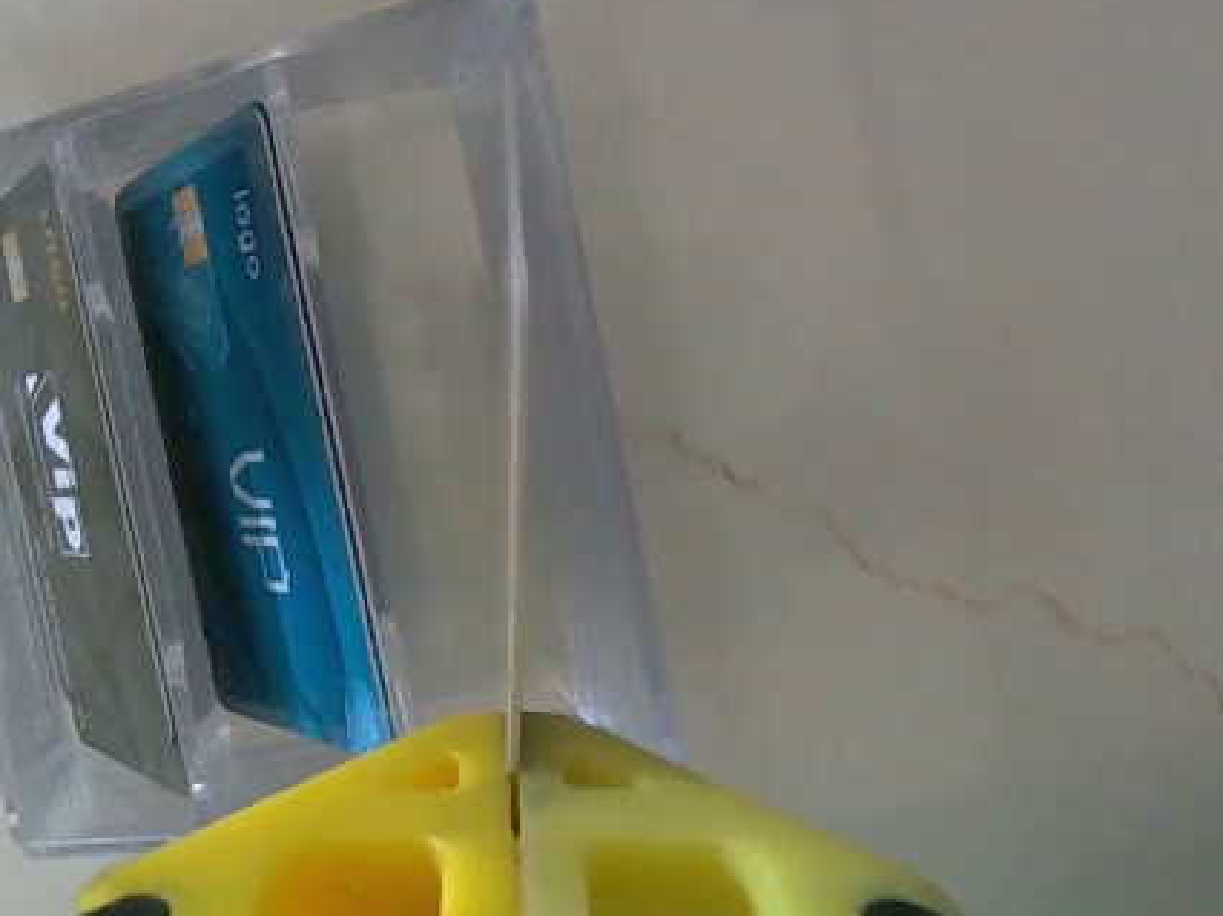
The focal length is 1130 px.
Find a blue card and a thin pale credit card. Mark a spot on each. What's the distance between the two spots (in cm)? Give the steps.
Blue card: pixel (262, 515), depth ≈ 15.9 cm
Thin pale credit card: pixel (518, 515), depth ≈ 19.4 cm
Difference across the image ≈ 3.7 cm
Depth difference = 19.4 - 15.9 = 3.5 cm
Distance = sqrt(difference across the image^2 + depth difference^2) = sqrt(3.7^2 + 3.5^2) = 5.1 cm
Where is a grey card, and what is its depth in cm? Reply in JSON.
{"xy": [61, 486], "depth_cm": 17.7}
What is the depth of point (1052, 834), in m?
0.187
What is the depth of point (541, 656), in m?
0.193
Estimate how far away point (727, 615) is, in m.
0.192
